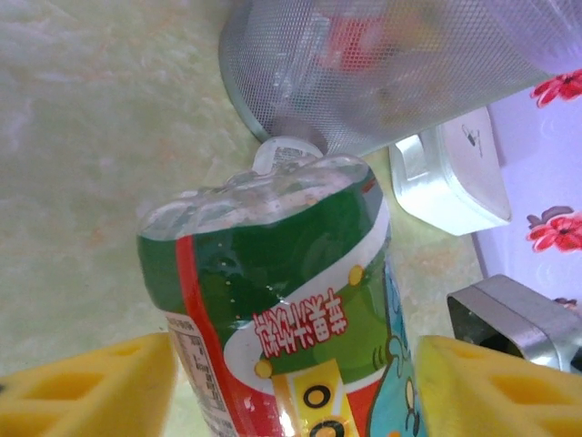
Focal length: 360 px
[INFO] sideways alignment to the held bottle at (282, 300): left by 0.3 centimeters
[INFO] up-down alignment to the held bottle at (282, 300), tool frame: up by 1.7 centimeters
